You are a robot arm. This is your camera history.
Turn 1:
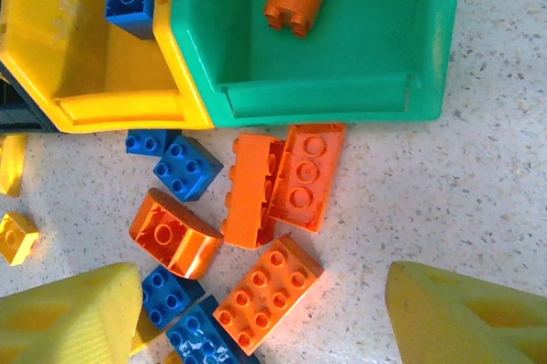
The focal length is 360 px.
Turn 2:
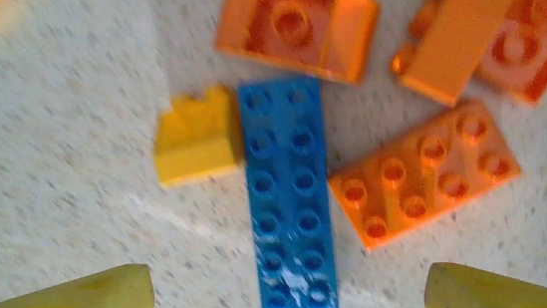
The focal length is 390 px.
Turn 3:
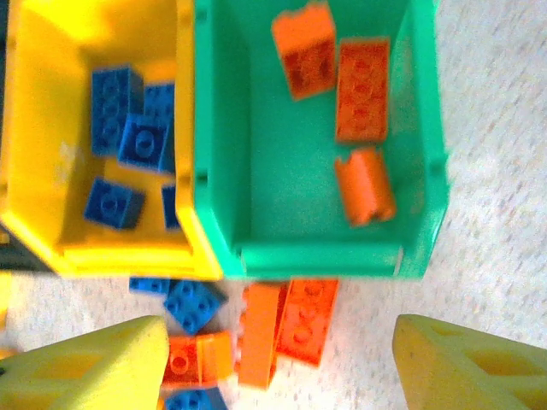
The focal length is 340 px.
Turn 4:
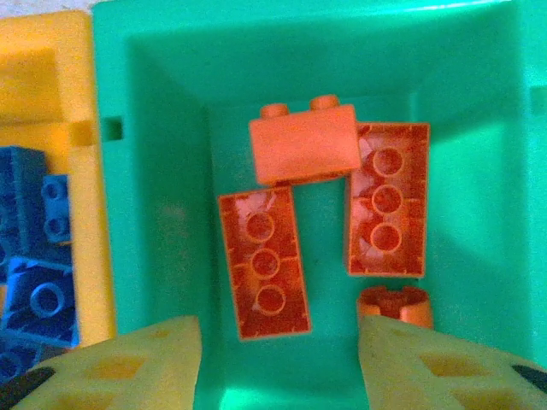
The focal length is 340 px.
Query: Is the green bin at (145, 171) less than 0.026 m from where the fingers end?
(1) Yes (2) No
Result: 2
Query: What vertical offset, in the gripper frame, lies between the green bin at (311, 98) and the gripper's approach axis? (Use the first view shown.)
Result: 0.014 m up.
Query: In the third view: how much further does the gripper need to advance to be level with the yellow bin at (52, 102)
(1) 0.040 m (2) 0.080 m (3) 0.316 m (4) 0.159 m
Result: 4
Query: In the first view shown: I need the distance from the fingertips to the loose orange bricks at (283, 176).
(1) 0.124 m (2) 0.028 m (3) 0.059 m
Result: 1
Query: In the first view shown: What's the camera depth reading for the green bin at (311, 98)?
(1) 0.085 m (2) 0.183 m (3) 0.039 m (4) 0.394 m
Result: 2
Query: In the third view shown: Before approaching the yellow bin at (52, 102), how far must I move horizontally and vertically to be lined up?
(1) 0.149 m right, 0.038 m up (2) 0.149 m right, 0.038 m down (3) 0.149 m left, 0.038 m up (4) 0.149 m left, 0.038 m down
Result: 3
